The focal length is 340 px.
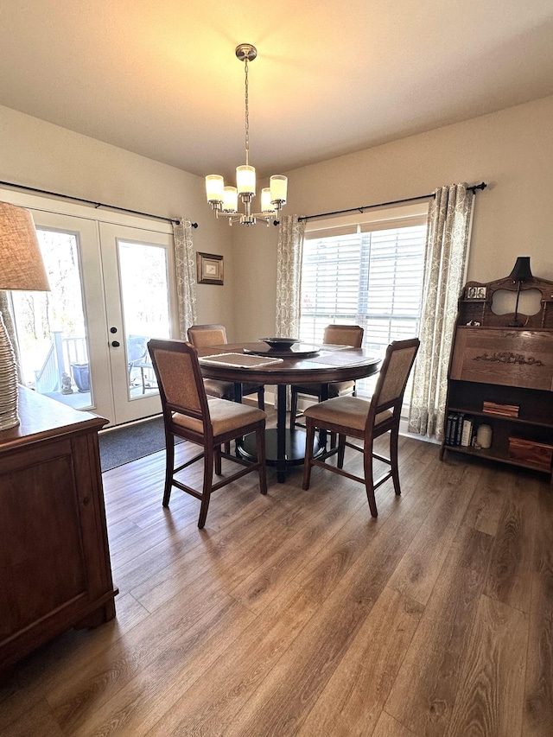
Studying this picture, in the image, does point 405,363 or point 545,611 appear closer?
point 545,611

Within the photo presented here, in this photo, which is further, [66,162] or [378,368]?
[66,162]

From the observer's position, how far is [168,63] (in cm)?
213

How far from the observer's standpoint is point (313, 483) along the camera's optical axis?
2.40 meters

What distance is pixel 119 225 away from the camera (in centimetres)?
330

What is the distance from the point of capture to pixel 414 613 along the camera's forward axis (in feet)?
4.54

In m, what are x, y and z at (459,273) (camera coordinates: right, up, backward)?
(1.51, 0.79, -2.83)

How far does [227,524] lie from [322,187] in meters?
3.35

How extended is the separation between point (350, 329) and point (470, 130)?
1.85m

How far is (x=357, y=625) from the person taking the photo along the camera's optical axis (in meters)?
1.33

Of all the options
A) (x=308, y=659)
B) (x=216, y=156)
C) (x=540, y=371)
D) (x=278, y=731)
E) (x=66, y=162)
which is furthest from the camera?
(x=216, y=156)

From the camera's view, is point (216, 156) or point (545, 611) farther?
point (216, 156)

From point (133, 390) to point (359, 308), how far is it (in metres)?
2.53

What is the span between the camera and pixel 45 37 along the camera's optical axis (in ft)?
6.29

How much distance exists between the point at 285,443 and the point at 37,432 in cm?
175

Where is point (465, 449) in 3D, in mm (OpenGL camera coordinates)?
(1506, -648, -2727)

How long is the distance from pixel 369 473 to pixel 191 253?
3052 millimetres

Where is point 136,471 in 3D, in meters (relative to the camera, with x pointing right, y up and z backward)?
(-1.05, -0.77, -2.57)

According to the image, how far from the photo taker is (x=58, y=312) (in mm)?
2984

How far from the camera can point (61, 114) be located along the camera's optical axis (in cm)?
267

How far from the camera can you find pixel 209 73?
2.22 m

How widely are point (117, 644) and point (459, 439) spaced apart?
263cm

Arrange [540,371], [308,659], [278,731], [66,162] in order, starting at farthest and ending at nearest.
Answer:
[66,162], [540,371], [308,659], [278,731]
